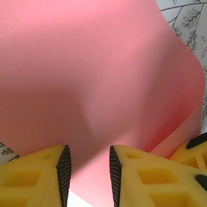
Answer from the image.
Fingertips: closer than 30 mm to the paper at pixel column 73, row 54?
Nope.
